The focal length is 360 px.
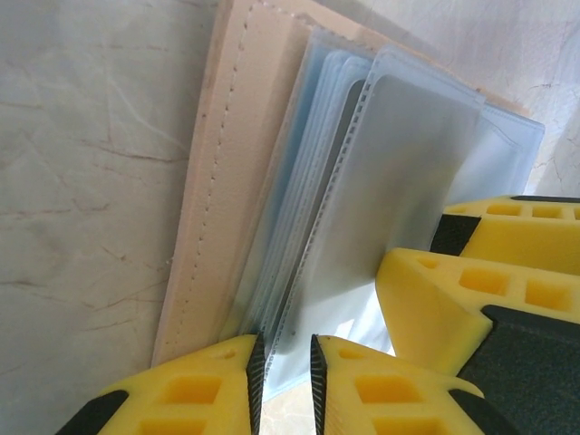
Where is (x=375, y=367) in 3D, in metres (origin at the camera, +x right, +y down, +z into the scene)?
(0.018, 0.030, 0.071)

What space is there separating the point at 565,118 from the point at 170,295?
0.244 metres

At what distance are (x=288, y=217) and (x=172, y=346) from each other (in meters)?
0.037

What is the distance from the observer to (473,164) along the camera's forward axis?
5.71 inches

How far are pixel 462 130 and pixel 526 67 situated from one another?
0.197 ft

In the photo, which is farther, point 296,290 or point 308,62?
point 296,290

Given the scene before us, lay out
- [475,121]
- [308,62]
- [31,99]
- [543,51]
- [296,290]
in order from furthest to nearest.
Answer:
[543,51] → [475,121] → [296,290] → [308,62] → [31,99]

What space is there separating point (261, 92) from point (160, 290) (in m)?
0.043

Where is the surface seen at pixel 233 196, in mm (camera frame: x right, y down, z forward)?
(-10, -4, 68)

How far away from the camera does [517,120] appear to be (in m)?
0.154

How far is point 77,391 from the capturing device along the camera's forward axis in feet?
0.225

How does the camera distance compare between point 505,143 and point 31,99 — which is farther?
point 505,143

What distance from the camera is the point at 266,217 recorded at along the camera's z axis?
7.6 cm

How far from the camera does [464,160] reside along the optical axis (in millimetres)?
127

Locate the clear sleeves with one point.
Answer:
[408,181]

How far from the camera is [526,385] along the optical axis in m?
0.070

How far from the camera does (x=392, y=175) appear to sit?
0.095 m

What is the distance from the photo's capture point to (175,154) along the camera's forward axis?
0.200 feet
